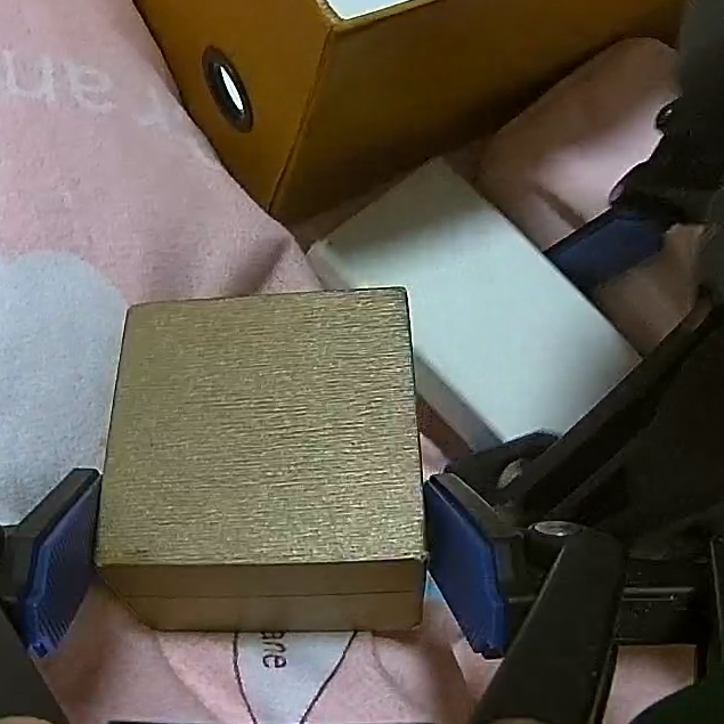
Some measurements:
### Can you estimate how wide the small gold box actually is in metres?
~0.050 m

